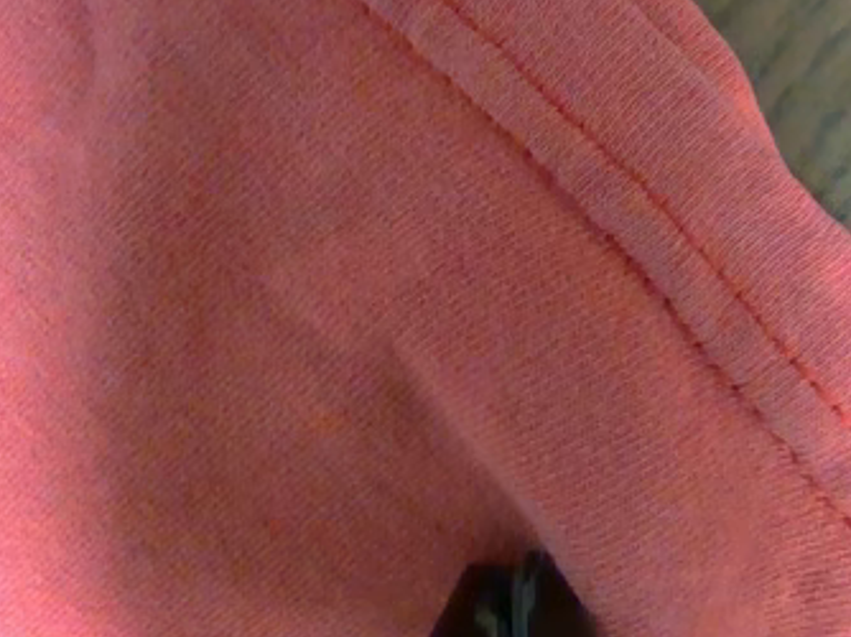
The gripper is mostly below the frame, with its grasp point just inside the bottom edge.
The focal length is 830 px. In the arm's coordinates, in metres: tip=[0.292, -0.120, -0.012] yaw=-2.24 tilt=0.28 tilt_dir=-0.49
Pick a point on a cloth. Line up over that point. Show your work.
Cloth: pixel (286, 279)
Spot straight below the gripper: (506, 617)
Offset right in the image: about -0.024 m
Offset up in the image: about 0.041 m
Image right, in the arm's axes = (cos(yaw), sin(yaw)) = (cos(-2.24), sin(-2.24)) = (-0.620, -0.784)
Image up, in the arm's axes = (-sin(yaw), cos(yaw)) = (0.784, -0.620)
Move = offset right * image right + offset up * image up = -0.024 * (-0.620, -0.784) + 0.041 * (0.784, -0.620) = (0.047, -0.007) m
Target = tip + move = (0.292, -0.120) + (0.047, -0.007) = (0.339, -0.127) m
Distance to move = sqrt(0.047^2 + (-0.007)^2) = 0.048 m
Lined up to begin with (within 0.02 m)? 0.048 >= 0.02, so no
